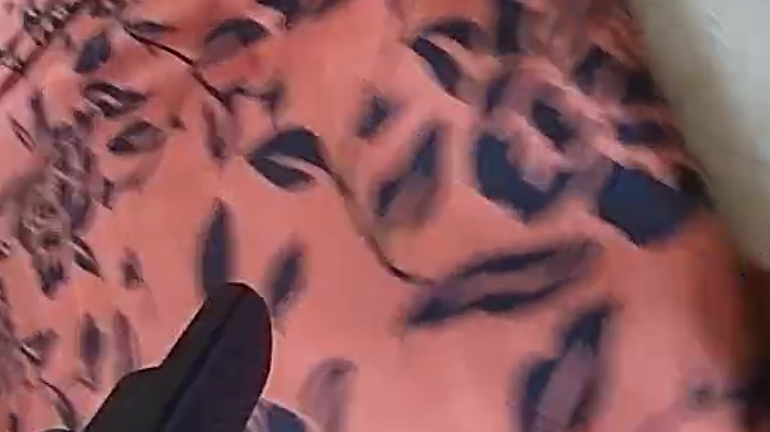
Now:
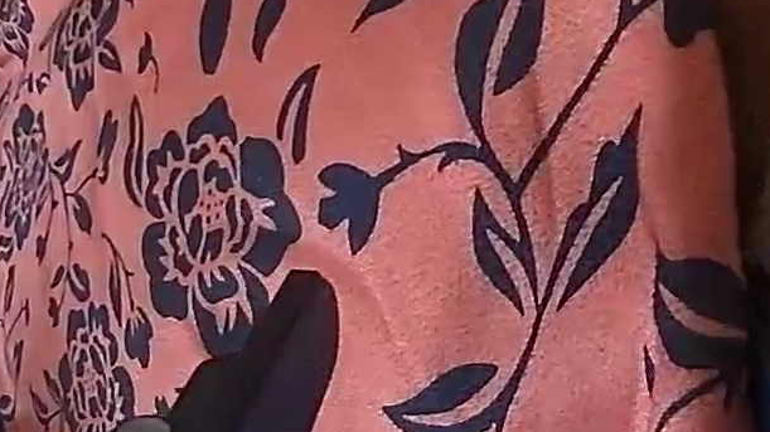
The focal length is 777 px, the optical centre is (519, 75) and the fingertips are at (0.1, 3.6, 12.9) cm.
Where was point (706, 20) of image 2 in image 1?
out of view
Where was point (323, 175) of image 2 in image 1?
out of view
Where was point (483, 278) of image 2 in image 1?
out of view
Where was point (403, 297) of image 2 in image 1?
out of view
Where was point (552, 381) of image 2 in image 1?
out of view
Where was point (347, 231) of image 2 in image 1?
out of view
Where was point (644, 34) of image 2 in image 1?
[720, 423]
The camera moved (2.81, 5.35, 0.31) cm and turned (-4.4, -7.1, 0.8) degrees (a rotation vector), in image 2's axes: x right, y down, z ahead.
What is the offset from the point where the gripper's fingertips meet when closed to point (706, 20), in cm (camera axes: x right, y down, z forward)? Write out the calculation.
Match in image 1: out of view, so can't triangulate
Depth: about 11.2 cm
Right of the camera = (x - centre x) * depth / focal length = (706 - 519) * 11.2 / 777 = 2.7 cm
Down from the camera = (y - centre y) * depth / focal length = (20 - 75) * 11.2 / 777 = -0.8 cm
Offset = (right, down, depth) - fingertips = (2.7, -0.8, 11.2) - (0.1, 3.6, 12.9) = (2.6, -4.4, -1.7) cm
Is that point where the fingertips would close? no
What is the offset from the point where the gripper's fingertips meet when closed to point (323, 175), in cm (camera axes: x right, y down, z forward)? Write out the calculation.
Match in image 1: out of view, so can't triangulate
Depth: about 16.2 cm
Right of the camera: about -4.2 cm
Down from the camera: about 2.2 cm
Offset = (right, down, depth) - fingertips = (-4.2, 2.2, 16.2) - (0.1, 3.6, 12.9) = (-4.3, -1.4, 3.3) cm
Is that point where the fingertips would close? no
